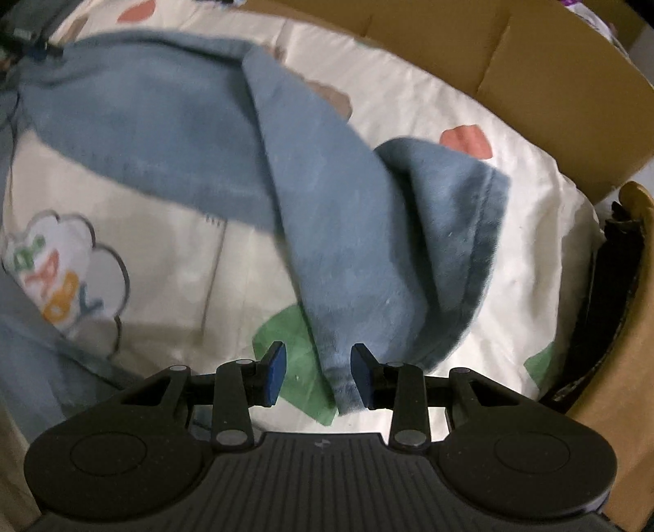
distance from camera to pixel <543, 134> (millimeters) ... 288
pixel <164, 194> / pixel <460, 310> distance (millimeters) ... 216
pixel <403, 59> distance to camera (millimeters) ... 370
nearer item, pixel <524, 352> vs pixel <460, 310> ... pixel <460, 310>
